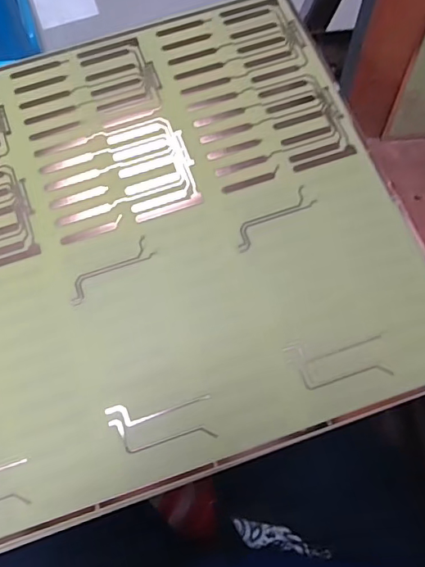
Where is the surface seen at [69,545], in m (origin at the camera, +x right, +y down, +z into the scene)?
(-0.145, 0.258, 0.452)

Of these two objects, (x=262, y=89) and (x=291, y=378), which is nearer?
(x=291, y=378)

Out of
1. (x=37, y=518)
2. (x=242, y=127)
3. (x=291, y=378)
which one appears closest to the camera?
(x=37, y=518)

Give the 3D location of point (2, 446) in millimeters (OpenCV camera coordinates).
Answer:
(-176, 135, 367)

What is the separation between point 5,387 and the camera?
1.247ft

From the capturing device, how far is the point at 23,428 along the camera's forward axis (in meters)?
0.373

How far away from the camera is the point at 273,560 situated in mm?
425

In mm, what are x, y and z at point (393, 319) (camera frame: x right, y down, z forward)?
(150, 31, 441)

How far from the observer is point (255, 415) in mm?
407

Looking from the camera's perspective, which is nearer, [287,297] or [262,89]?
[287,297]

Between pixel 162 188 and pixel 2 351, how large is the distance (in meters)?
0.210

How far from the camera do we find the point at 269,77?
0.495 metres

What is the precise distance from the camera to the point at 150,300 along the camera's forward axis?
41.3 centimetres

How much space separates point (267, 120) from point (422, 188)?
0.295 m

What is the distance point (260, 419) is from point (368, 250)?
0.180 metres

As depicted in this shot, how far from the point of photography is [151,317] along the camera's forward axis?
41.0 cm

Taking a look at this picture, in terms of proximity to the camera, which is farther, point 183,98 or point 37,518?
point 183,98

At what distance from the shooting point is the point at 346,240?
45.0 cm

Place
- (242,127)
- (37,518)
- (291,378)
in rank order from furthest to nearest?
(242,127) > (291,378) > (37,518)

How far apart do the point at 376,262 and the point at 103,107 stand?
297 millimetres

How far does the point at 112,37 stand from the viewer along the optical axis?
19.01 inches

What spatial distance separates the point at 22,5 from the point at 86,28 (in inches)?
50.73

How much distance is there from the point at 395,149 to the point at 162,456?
549mm
